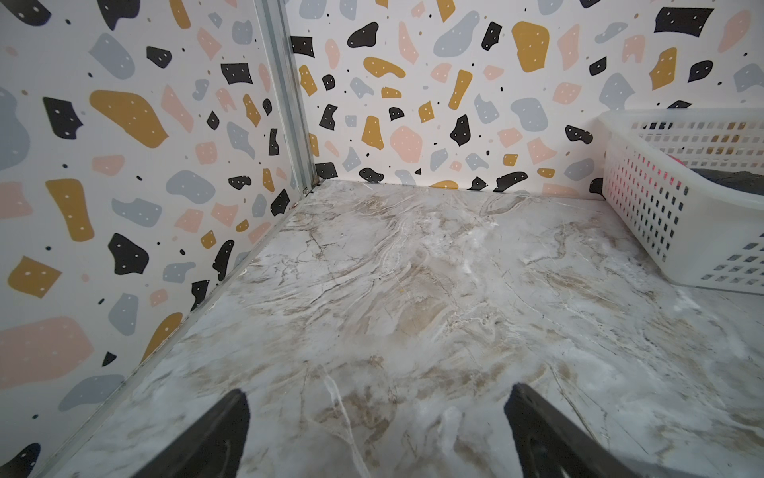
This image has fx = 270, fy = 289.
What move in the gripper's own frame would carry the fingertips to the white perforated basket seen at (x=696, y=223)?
27.3 cm right / 0.7 cm up / 15.0 cm forward.
